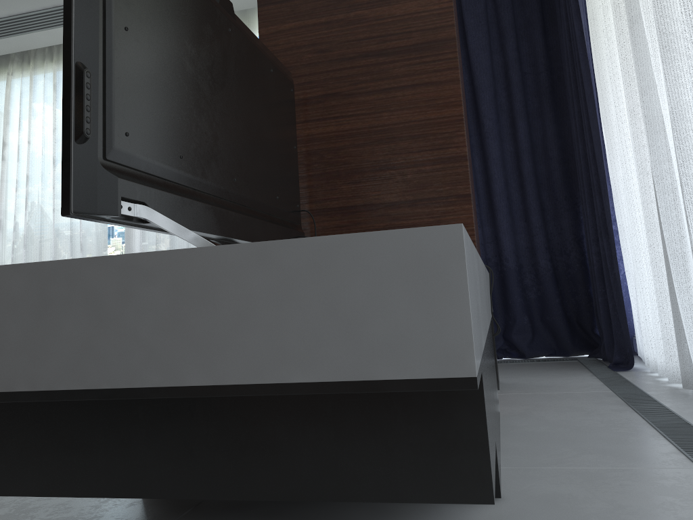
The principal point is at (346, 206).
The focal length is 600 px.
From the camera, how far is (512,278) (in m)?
3.64

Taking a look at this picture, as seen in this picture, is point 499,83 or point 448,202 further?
point 499,83

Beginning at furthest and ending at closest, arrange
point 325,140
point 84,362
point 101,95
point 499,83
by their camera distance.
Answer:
point 499,83 → point 325,140 → point 101,95 → point 84,362

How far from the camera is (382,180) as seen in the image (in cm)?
225

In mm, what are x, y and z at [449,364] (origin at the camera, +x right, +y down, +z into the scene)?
(125, 193, 730)

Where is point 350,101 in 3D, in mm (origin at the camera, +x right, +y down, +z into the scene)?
(14, -407, 2324)

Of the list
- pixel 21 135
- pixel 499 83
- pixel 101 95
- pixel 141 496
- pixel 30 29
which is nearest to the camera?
pixel 141 496

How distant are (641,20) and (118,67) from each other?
2055 millimetres

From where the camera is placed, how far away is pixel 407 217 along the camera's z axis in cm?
221

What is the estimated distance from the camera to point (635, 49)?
2.35 metres

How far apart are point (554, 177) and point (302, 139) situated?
199 centimetres

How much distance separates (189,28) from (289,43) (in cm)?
103

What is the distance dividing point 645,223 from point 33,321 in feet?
7.65

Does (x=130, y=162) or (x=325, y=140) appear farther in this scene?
(x=325, y=140)

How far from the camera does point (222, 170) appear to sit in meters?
1.53

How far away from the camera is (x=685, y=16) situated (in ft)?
6.12

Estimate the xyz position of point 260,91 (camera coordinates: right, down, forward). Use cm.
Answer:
(-27, -36, 185)

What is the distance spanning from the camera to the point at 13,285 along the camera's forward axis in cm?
90

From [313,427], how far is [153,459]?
285mm

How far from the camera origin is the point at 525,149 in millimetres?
3730

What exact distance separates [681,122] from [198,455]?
1.76m

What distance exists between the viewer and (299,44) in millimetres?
2412
